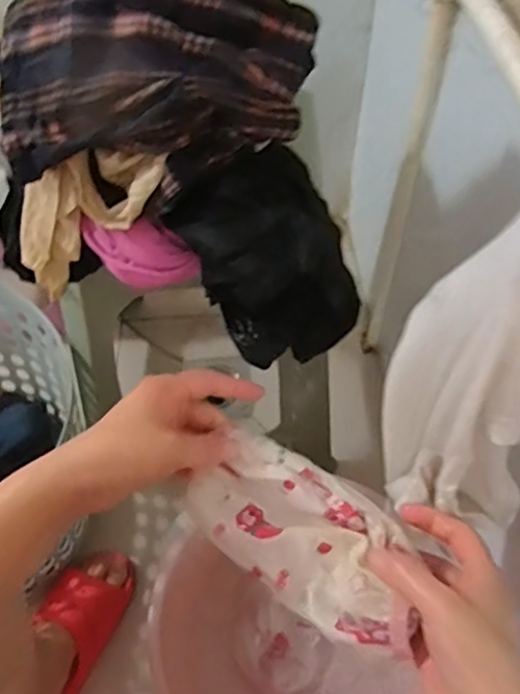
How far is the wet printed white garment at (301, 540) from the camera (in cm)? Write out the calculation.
Endpoints: (189, 484), (409, 650)
Real size ≈ 18.7 cm
Apparent size = √((409 - 189)² + (650 - 484)²) = 276 px
Focal length ≈ 630 px
Depth = focal length · real size / apparent size = 630 · 18.7 / 276 = 42.7 cm
